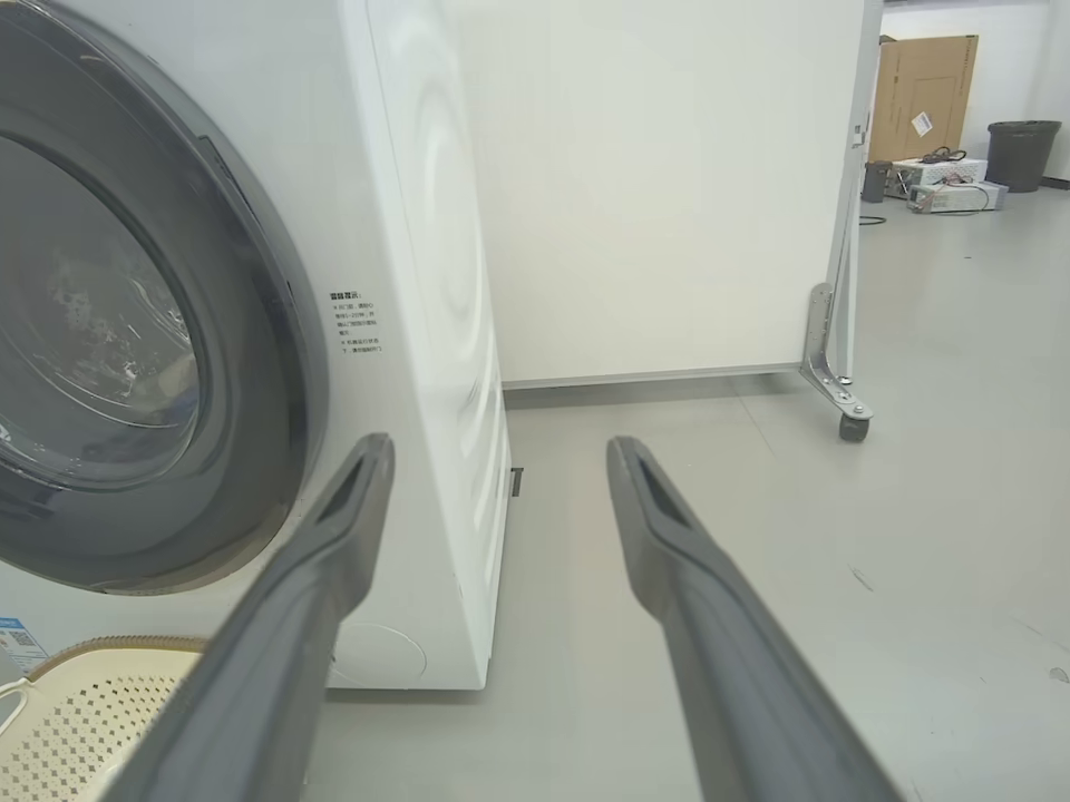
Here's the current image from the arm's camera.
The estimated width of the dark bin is ten inches.
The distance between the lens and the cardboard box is one hundred one inches.
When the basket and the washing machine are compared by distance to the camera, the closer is the washing machine.
